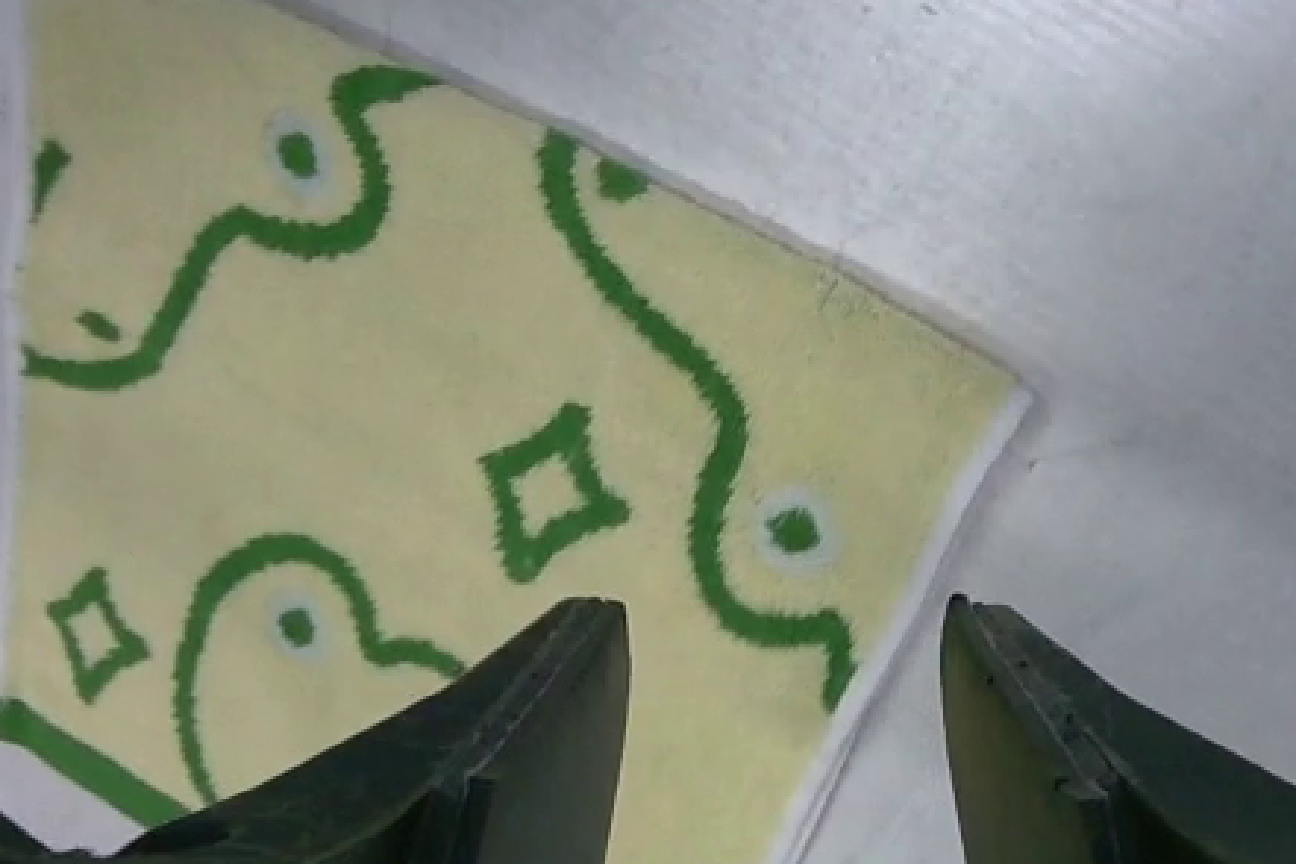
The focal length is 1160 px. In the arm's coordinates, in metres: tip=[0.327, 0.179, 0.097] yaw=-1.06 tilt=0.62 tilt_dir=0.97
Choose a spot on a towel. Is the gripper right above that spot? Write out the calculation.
Towel: pixel (389, 371)
Where the gripper would land: (917, 403)
Offset right in the picture ≈ -0.130 m
Offset up in the picture ≈ -0.004 m
Picture right, in the arm's axes = (cos(yaw), sin(yaw)) = (cos(-1.06), sin(-1.06)) = (0.489, -0.872)
Picture up, in the arm's axes = (-sin(yaw), cos(yaw)) = (0.872, 0.489)
Move = offset right · picture right + offset up · picture up = -0.130 · (0.489, -0.872) + (-0.004) · (0.872, 0.489) = (-0.067, 0.111) m
New position = tip + move = (0.327, 0.179) + (-0.067, 0.111) = (0.260, 0.290) m
Distance to move = √((-0.067)² + 0.111²) = 0.130 m
Lined up (within 0.02 m)? 0.130 ≥ 0.02, so no
